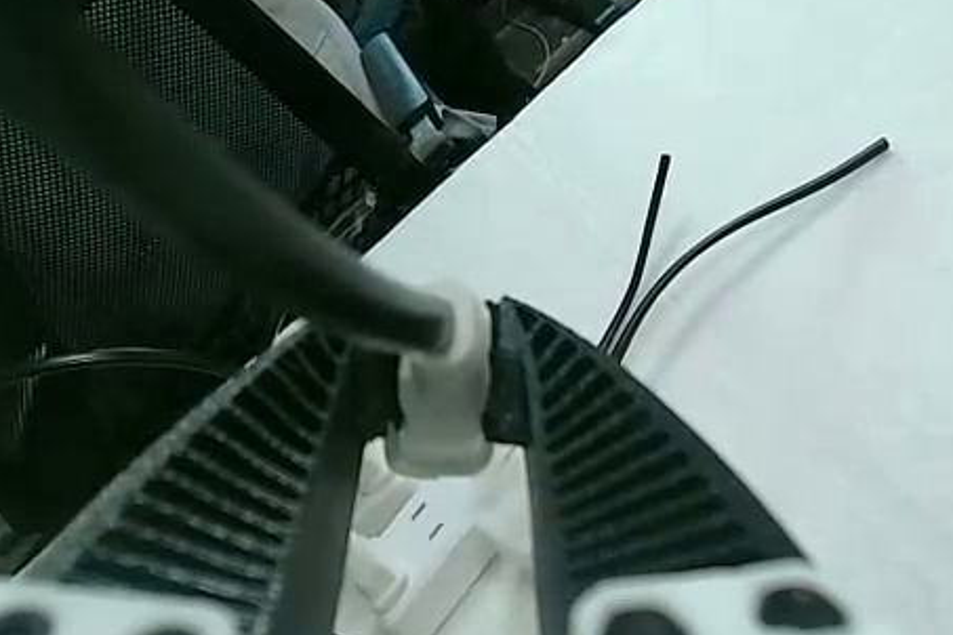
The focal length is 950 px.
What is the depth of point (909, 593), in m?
0.224
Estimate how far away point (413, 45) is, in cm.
115.3
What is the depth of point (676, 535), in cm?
8.9
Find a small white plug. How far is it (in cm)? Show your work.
Position in the image: (444, 419)
Edges: (398, 380), (489, 380)
Apparent span = 489 − 398 = 91 px
Actual span ≈ 1.2 cm
Depth = focal length × actual span / apparent span = 950 × 1.2 / 91 = 12.5 cm
